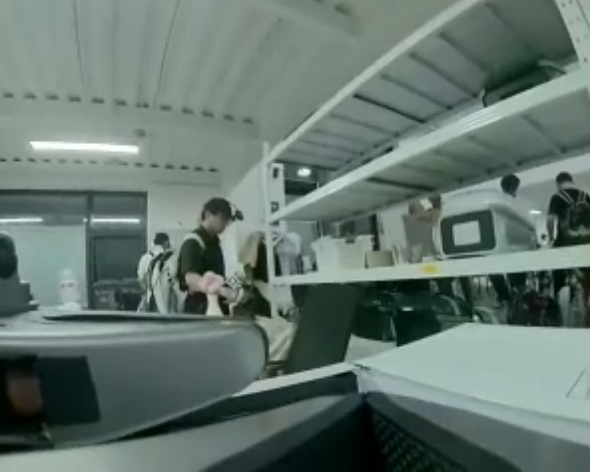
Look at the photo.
Query: How far from the point at (x=202, y=389) is the shelving at (x=541, y=122)?
Result: Roughly 1.06m in a straight line.
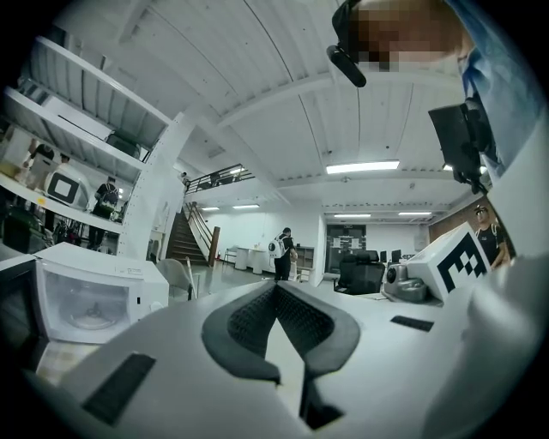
Query: How far from the point at (x=214, y=270) is the point at (x=173, y=261)?
Result: Roughly 2.38m in a straight line.
